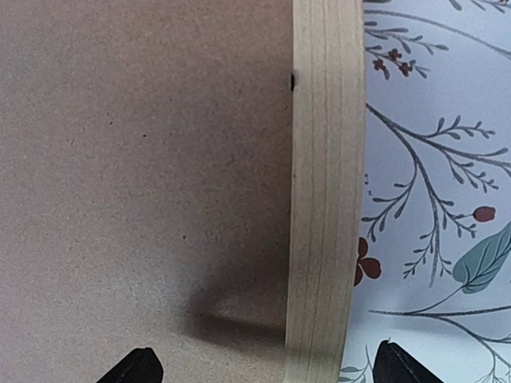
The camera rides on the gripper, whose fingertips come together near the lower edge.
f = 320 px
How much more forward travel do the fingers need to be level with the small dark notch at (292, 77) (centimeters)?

2.5 centimetres

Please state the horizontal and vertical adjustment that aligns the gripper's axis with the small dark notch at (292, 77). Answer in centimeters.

right: 0.7 centimetres; up: 8.3 centimetres

